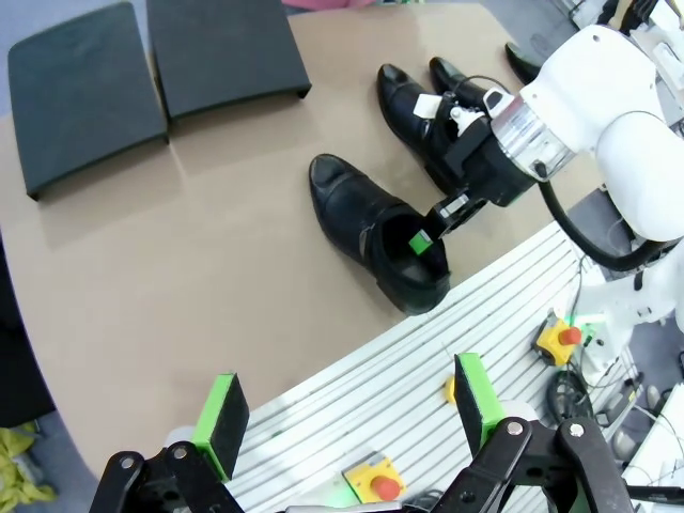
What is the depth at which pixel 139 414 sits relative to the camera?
0.412m

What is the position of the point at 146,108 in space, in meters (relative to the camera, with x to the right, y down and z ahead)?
(-0.261, -0.204, 0.441)

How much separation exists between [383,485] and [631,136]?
0.557 meters

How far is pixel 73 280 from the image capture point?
0.426m

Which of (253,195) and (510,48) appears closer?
(253,195)

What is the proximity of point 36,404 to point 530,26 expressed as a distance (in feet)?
12.387

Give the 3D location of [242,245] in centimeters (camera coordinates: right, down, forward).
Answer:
(-13.7, -2.4, 51.0)

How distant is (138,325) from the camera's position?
44.1cm

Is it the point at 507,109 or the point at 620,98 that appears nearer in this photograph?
the point at 620,98

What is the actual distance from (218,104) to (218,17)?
0.156m

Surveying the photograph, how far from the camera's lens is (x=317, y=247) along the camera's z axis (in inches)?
21.36

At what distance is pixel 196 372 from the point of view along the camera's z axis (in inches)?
17.70

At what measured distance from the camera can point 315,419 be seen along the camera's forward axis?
610mm

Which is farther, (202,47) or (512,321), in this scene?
(512,321)

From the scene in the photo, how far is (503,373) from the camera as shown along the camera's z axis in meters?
0.737

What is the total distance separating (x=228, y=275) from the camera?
1.622 feet

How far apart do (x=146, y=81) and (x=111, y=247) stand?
229mm

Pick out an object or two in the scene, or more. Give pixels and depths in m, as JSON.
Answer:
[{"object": "held shoe", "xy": [374, 229], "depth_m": 0.458}, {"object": "stand", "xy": [80, 90], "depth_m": 0.404}]
